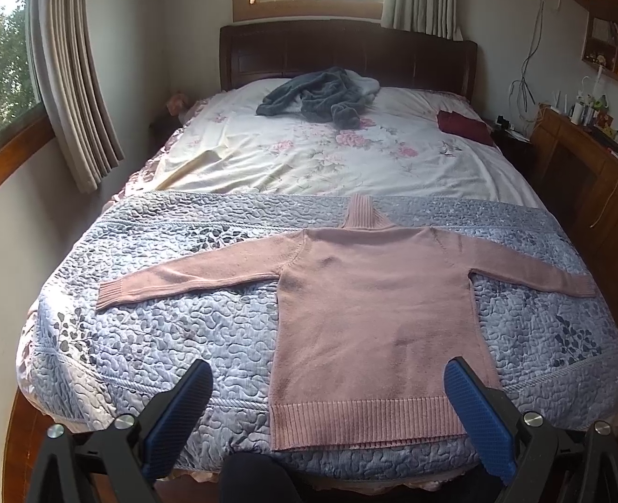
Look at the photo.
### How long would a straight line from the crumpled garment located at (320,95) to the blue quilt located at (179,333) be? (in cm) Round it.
130 cm or so.

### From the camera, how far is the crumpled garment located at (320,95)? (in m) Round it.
Depth: 1.33 m.

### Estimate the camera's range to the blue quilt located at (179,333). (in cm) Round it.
I'd estimate 51 cm.

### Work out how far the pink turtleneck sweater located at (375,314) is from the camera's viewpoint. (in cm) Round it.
Looks like 55 cm.

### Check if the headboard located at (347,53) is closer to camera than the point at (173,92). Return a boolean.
True

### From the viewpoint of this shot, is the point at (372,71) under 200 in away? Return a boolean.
True

